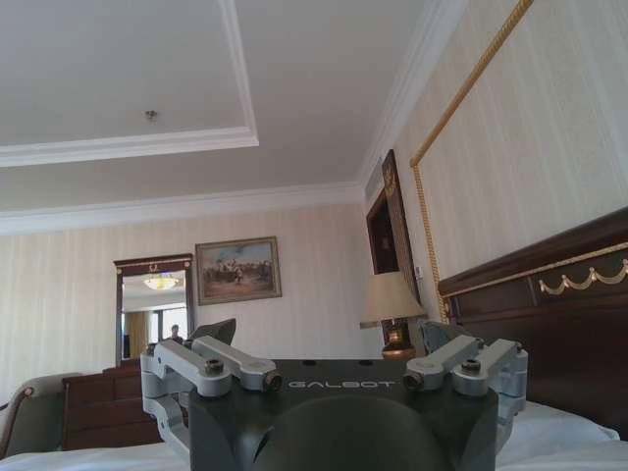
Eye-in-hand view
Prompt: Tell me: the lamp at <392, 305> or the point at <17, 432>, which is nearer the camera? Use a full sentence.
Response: Out of the lamp at <392, 305> and the point at <17, 432>, closest to the camera is the lamp at <392, 305>.

